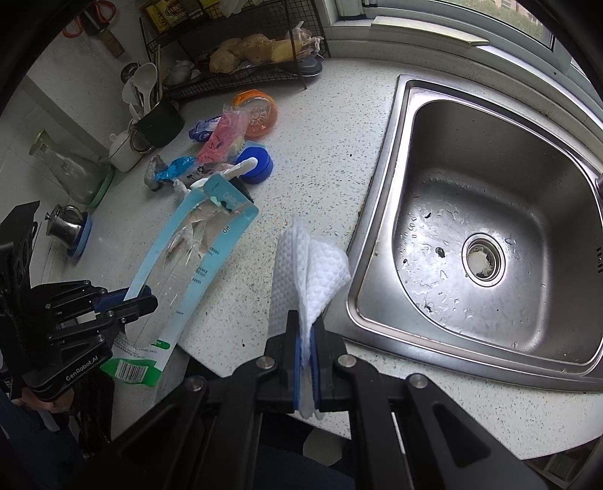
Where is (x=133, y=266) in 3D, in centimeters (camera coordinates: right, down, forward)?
(-23.7, 1.2, 26.1)

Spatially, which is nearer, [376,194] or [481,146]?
[376,194]

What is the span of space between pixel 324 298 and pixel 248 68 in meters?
0.378

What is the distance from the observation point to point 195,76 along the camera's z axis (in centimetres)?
33.7

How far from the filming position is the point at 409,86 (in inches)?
9.63

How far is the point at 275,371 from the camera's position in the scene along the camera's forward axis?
0.076 meters

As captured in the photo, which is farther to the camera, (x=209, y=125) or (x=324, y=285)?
(x=209, y=125)

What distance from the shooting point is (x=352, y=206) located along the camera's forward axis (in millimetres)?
204

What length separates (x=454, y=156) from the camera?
0.320 metres

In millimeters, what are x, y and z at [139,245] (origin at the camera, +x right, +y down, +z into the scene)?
(-234, -18, 270)

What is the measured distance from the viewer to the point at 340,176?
0.217 metres

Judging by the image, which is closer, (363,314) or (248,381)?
(248,381)

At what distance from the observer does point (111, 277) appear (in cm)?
27.2

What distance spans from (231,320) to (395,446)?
18.2 cm

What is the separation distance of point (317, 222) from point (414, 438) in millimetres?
183

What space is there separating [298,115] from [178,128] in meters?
0.244

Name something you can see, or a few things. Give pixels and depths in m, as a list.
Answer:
- steel sink (490,234): 0.323 m
- folded white paper towel (302,264): 0.123 m

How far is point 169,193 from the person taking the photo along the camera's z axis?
28.4 cm
